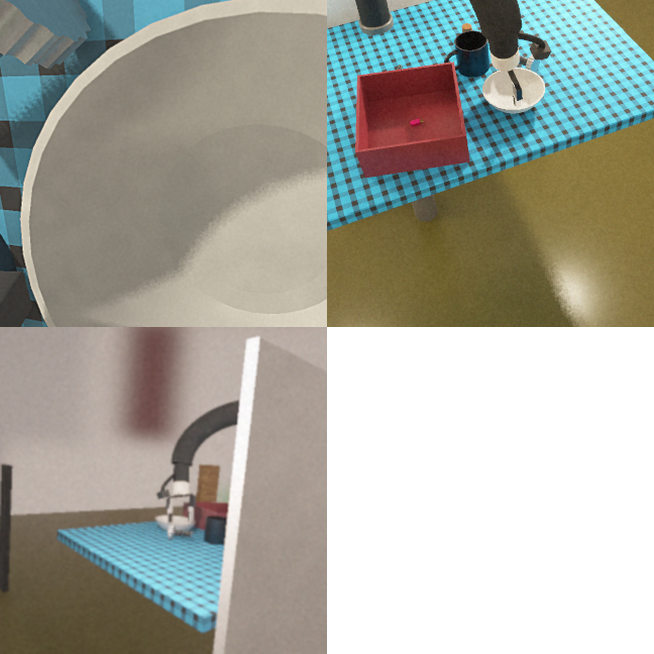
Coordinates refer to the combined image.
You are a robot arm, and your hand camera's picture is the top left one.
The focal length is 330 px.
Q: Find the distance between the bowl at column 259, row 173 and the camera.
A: 11.3 centimetres
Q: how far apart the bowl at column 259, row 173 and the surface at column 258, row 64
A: 4.0 centimetres
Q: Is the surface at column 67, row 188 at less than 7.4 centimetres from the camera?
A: no
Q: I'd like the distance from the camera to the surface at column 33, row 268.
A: 10.6 centimetres
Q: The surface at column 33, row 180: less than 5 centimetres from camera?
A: no
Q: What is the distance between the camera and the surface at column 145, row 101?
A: 9.9 centimetres
